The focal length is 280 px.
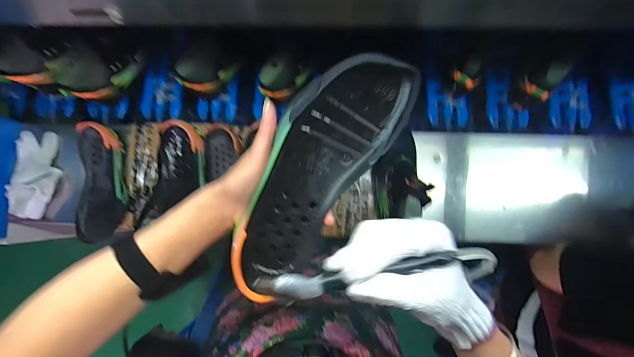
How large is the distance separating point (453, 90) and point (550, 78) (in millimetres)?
170

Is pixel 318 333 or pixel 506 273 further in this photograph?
pixel 506 273

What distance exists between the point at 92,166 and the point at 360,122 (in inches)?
25.60

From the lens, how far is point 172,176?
0.581m

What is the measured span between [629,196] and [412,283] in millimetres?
846

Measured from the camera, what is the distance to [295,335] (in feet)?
1.196

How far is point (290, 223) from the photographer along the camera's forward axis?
0.306 m

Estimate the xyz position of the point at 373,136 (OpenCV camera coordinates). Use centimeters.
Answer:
(5.9, -4.4, 29.4)

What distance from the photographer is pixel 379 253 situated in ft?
0.787

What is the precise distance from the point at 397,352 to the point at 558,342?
1.382 feet

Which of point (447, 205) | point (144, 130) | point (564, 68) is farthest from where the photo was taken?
point (447, 205)

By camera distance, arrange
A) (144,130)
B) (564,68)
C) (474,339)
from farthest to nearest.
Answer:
(144,130)
(564,68)
(474,339)

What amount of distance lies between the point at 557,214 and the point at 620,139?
0.324m

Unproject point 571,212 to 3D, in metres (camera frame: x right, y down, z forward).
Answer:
(0.807, 0.107, 0.895)

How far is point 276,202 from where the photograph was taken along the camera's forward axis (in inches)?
11.68

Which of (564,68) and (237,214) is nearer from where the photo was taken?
(237,214)

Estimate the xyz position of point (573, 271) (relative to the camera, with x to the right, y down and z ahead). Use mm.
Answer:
(829, 299, 912)

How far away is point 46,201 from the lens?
25.35 inches

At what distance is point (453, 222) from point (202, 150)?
102.1 centimetres

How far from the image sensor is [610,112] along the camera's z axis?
0.685 meters

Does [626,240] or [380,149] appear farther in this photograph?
[626,240]

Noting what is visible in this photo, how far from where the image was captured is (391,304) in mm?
222

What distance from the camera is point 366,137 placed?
0.296 metres
